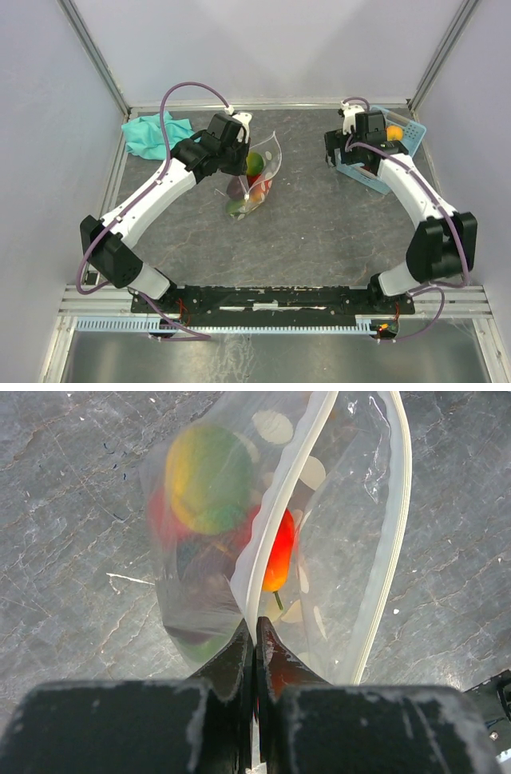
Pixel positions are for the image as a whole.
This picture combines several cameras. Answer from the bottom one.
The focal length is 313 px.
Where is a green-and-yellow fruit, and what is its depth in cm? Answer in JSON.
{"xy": [209, 480], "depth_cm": 32.4}
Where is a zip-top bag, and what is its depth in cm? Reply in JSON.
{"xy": [200, 574], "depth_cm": 32.8}
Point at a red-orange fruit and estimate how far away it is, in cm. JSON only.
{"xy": [279, 550], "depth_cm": 26.7}
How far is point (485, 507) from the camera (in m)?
0.390
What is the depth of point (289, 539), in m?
0.277
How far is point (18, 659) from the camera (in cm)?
32.8
